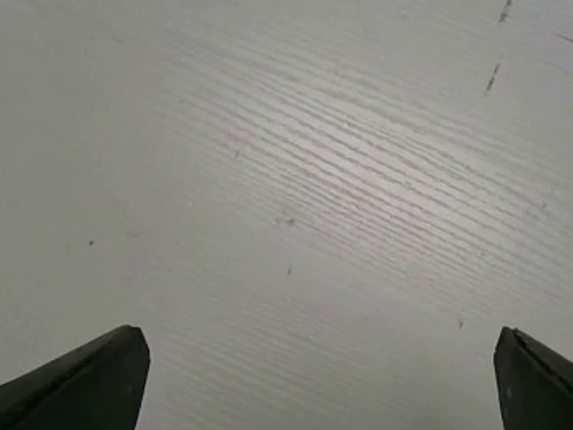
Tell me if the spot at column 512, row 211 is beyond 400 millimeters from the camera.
nope

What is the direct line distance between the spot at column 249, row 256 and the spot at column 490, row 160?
approximately 120 millimeters

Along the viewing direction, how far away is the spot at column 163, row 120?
approximately 323 millimeters

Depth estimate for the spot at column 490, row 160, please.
approximately 294 millimeters

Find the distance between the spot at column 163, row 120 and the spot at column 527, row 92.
approximately 172 millimeters

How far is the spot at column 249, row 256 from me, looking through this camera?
approximately 307 millimeters

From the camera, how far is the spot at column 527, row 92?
approximately 295 millimeters

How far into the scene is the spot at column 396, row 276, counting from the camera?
approximately 294 millimeters

